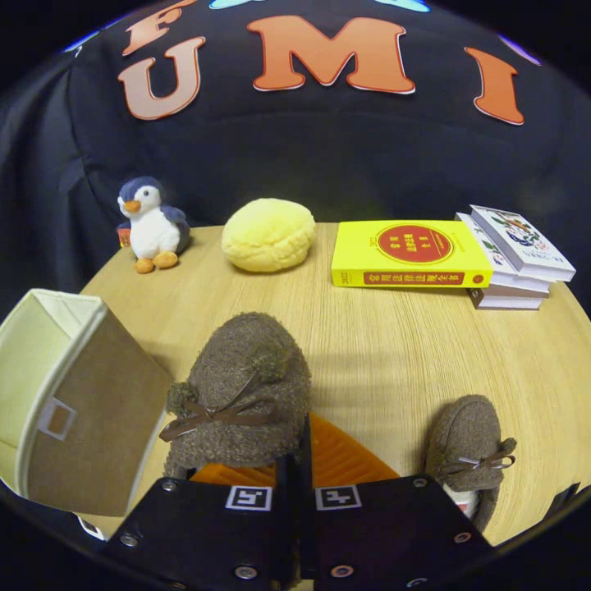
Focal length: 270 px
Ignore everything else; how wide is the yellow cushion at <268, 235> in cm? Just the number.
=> 15.7
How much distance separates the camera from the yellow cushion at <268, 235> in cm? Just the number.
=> 41.9
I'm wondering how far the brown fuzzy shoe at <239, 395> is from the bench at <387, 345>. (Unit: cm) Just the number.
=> 26.8
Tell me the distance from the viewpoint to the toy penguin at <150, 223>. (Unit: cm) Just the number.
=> 47.5
